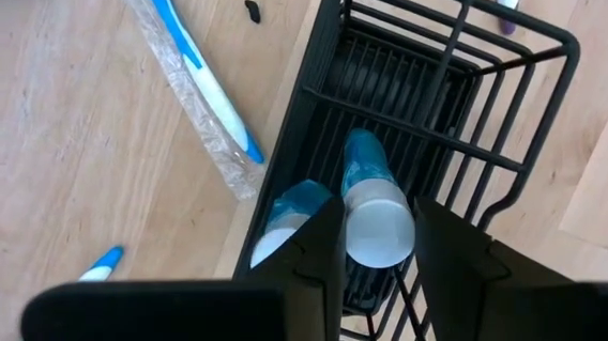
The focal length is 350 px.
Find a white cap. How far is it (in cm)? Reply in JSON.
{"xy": [379, 218], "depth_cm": 9.9}
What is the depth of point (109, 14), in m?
0.187
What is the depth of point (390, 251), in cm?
10.2
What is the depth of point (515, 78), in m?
0.200
